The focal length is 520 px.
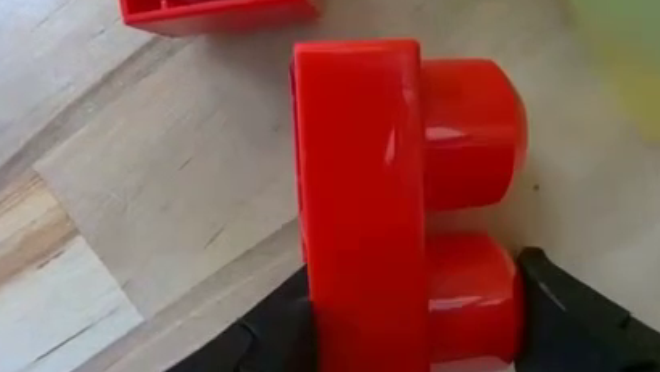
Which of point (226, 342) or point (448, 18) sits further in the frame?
point (448, 18)

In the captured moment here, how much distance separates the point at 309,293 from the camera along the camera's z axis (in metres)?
0.083

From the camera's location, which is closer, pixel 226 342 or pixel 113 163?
pixel 226 342

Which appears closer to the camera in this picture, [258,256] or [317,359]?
[317,359]

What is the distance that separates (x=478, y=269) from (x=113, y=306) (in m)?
0.085

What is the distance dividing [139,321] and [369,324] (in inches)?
2.60

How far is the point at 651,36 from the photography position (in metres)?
0.098

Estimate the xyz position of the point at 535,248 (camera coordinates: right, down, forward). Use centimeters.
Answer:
(4.2, 1.3, 10.5)

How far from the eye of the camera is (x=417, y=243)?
0.266ft

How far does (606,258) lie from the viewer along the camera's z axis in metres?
0.106

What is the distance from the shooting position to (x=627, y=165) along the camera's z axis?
102 mm

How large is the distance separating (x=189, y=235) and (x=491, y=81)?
7.3cm

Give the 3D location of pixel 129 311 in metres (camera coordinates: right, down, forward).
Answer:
(-0.046, 0.029, 0.124)

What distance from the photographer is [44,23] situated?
4.57 inches

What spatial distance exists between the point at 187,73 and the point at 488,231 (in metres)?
0.072

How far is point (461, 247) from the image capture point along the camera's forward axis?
95 mm

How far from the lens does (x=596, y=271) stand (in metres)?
0.107

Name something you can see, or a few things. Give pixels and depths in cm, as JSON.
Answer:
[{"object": "red block", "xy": [391, 226], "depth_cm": 8.1}]
